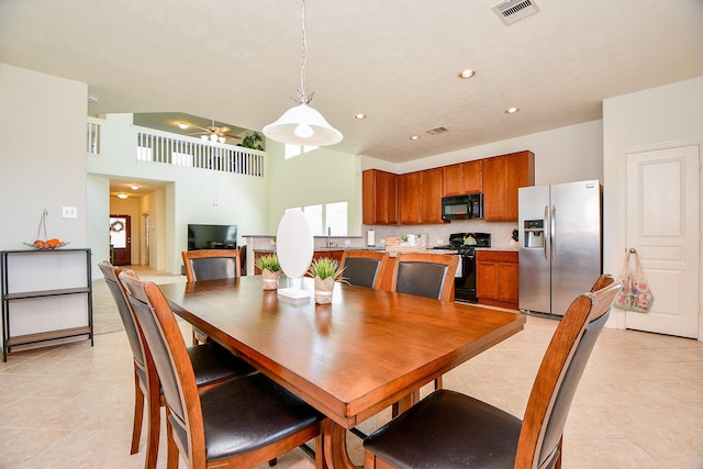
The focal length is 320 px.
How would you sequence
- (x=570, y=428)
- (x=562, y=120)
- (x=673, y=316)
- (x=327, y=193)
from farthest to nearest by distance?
(x=327, y=193) > (x=562, y=120) > (x=673, y=316) > (x=570, y=428)

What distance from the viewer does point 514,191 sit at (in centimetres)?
459

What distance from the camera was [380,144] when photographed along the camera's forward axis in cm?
512

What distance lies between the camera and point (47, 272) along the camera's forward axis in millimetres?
2959

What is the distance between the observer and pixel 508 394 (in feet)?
6.89

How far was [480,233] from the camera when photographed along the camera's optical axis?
516cm

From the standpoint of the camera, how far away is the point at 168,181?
24.7 ft

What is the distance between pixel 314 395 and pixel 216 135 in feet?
26.9

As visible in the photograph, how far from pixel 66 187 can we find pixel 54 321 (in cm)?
127

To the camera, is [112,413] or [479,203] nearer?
[112,413]

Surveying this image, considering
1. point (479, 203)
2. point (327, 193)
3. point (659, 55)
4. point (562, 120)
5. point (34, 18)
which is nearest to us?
point (34, 18)

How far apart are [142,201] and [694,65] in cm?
1303

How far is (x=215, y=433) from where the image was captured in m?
0.95

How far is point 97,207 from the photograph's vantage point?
7180 millimetres

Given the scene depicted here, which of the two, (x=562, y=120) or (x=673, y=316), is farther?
(x=562, y=120)

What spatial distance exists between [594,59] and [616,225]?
5.97 feet

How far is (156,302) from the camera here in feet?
2.58

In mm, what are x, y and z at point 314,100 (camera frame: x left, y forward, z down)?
(409, 3529, -1488)

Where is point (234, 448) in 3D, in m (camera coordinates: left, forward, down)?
(0.34, 0.92, 0.62)

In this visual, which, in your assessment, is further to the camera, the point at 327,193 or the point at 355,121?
the point at 327,193

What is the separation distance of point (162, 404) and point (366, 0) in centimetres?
247

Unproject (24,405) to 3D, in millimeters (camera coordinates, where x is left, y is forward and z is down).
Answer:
(1998, 1943, 1048)

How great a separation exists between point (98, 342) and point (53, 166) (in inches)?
67.2
